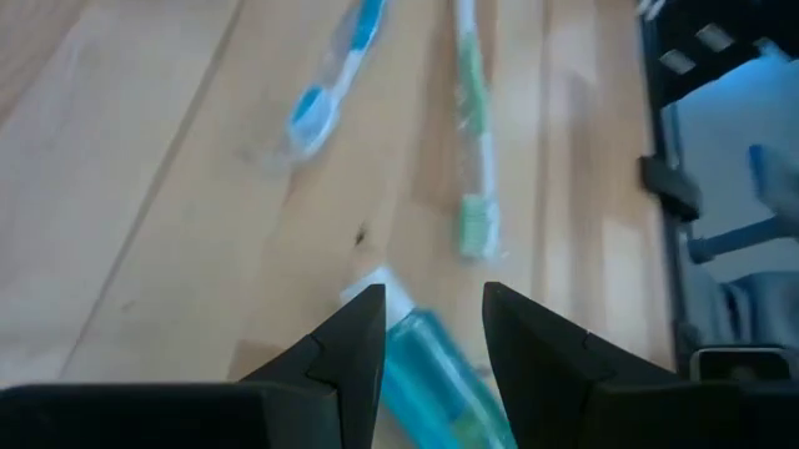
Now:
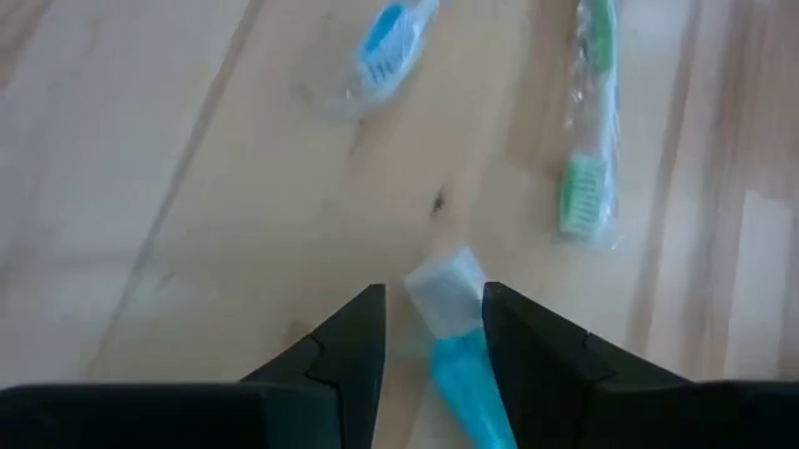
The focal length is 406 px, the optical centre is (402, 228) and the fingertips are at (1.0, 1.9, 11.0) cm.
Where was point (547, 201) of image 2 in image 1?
[447, 232]
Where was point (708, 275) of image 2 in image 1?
[584, 281]
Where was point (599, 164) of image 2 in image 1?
[485, 199]
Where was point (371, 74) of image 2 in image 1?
[298, 138]
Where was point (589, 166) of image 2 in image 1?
[478, 203]
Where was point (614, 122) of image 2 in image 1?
[494, 168]
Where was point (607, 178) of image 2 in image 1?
[491, 210]
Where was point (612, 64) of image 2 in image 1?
[487, 127]
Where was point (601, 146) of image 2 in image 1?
[485, 186]
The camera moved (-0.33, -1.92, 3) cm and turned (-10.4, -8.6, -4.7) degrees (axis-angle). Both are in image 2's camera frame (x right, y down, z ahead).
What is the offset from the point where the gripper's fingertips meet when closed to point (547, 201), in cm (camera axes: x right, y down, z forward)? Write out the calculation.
In image 1: (447, 232)
Lens distortion: small
Without the rotation = (447, 232) rotated by (10.4, 8.6, 4.7) degrees = (514, 163)
Parallax in y = 163 - 201 = -38 px
Pixels from centre = 163 - 228 = -65 px
Depth = (focal length * move down - pixels from centre * move ahead) / parallax = (406 * (-1.92) - (-65) * 3) / (-38) = (-779.52 - (-195)) / (-38) = -584.52 / (-38) = 15.4 cm
Right of the camera = (x - centre x) * depth / focal length = (547 - 402) * 15.4 / 406 = 5.5 cm
Down from the camera = (y - centre y) * depth / focal length = (201 - 228) * 15.4 / 406 = -1.0 cm
Offset = (right, down, depth) - fingertips = (5.5, -1.0, 15.4) - (1.0, 1.9, 11.0) = (4.5, -2.9, 4.4) cm
Between the fingers? no
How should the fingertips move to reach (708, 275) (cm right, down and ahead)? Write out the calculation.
In image 1: (584, 281)
Lens distortion: small
Without the rotation = (584, 281) rotated by (10.4, 8.6, 4.7) degrees = (658, 227)
Parallax in x = 658 - 708 = -50 px
Pixels from centre = 658 - 402 = 256 px
Depth = (focal length * move right - pixels from centre * move ahead) / parallax = (406 * (-0.33) - 256 * 3) / (-50) = (-133.98 - 768) / (-50) = -901.98 / (-50) = 18.0 cm
Right of the camera ≈ 13.8 cm
Down from the camera ≈ 2.1 cm
Offset = (right, down, depth) - fingertips = (13.8, 2.1, 18.0) - (1.0, 1.9, 11.0) = (12.8, 0.2, 7.0) cm
Between the fingers? no
